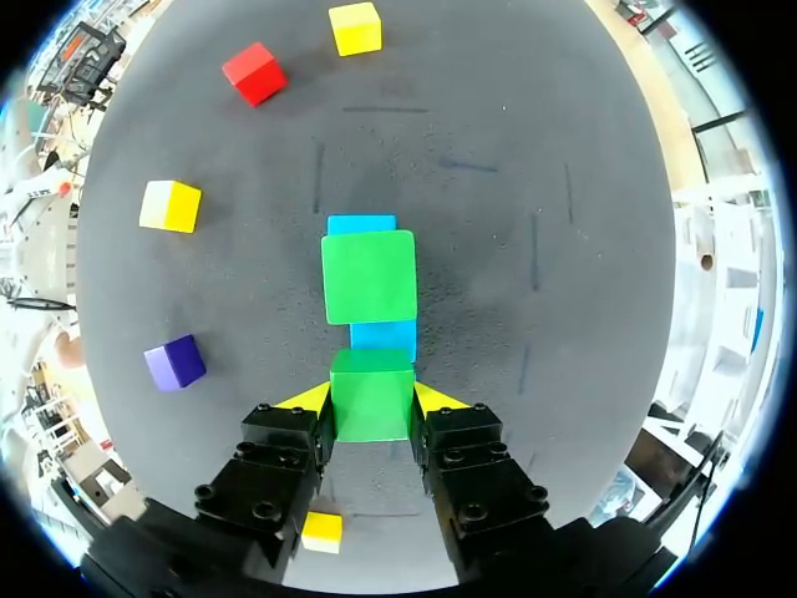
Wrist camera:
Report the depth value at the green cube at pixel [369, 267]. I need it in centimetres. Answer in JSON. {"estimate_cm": 8.3}
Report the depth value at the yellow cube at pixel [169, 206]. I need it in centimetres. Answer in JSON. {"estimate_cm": 11.3}
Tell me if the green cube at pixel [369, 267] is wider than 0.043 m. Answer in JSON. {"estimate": false}
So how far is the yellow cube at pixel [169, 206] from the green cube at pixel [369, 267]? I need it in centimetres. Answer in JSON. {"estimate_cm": 13.3}
